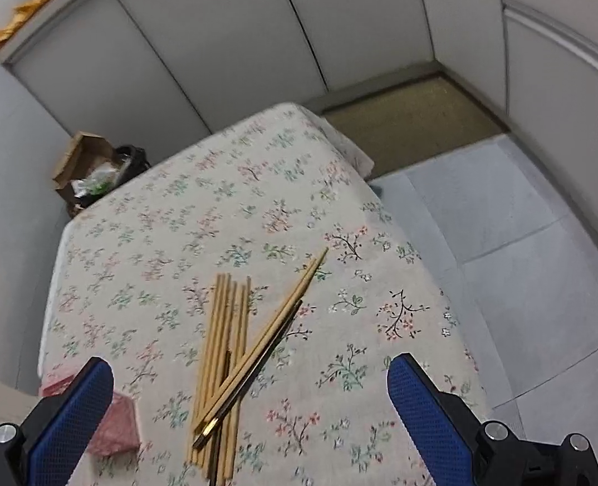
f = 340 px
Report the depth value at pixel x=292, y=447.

~28.5 cm

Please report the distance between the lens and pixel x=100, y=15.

~66.6 cm

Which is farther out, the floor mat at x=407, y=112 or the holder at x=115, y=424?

the floor mat

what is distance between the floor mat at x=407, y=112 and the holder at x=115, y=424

~107.0 cm

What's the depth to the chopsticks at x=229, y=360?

~36.4 cm

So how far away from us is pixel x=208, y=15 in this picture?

~76.5 cm

